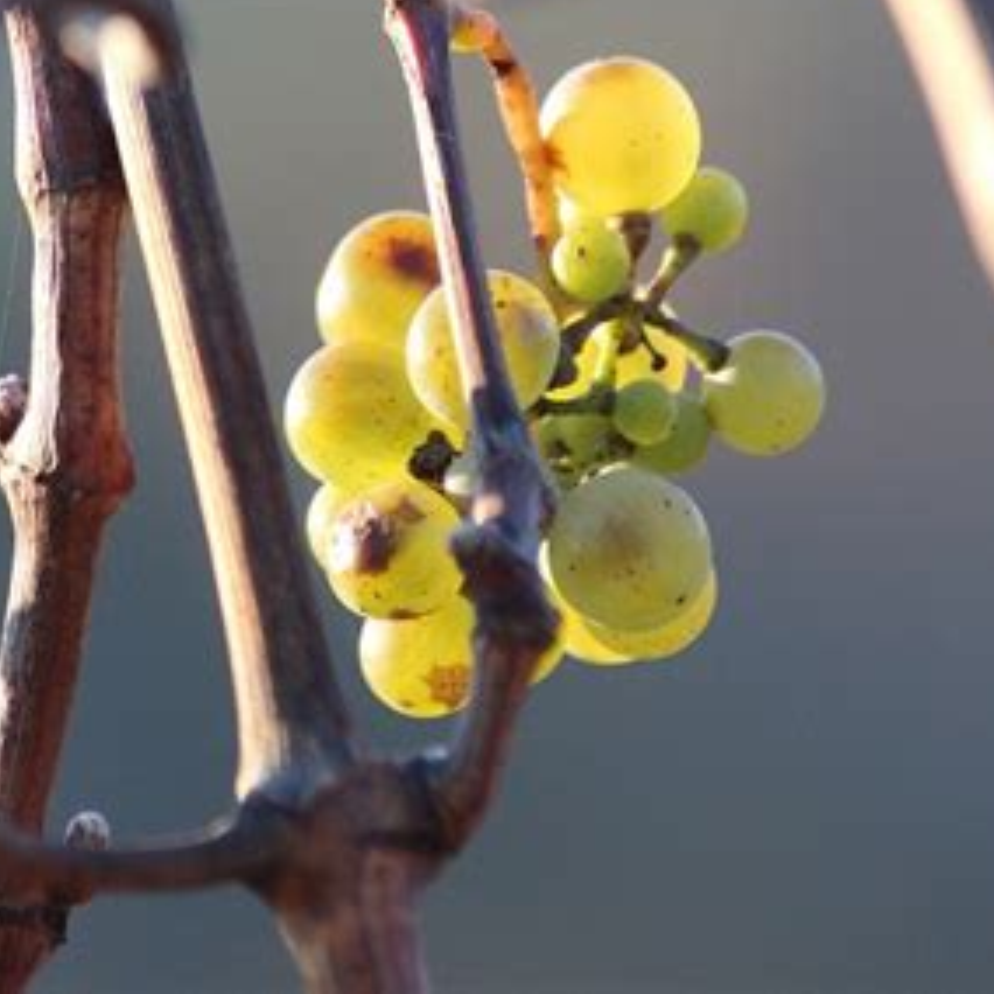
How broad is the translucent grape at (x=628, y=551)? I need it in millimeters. 13 millimeters
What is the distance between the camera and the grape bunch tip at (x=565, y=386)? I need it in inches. 15.5 inches
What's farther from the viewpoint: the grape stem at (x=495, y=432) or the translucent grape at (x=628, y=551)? the translucent grape
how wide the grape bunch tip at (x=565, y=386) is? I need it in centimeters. 4.5 centimeters
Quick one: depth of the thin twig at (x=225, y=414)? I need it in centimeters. 30.8 centimeters
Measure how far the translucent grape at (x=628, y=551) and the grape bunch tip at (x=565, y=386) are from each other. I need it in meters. 0.029 meters
